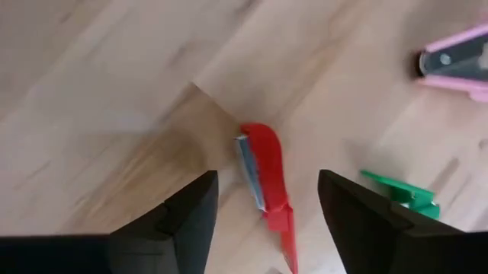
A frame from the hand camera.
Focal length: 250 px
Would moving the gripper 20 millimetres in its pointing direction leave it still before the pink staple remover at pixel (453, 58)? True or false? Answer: True.
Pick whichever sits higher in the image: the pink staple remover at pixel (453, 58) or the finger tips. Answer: The pink staple remover at pixel (453, 58).
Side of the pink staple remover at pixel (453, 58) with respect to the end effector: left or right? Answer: Right.
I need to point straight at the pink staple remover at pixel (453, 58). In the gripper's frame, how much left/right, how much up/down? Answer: Right 94 millimetres, then up 50 millimetres.
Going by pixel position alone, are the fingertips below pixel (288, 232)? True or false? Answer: False.
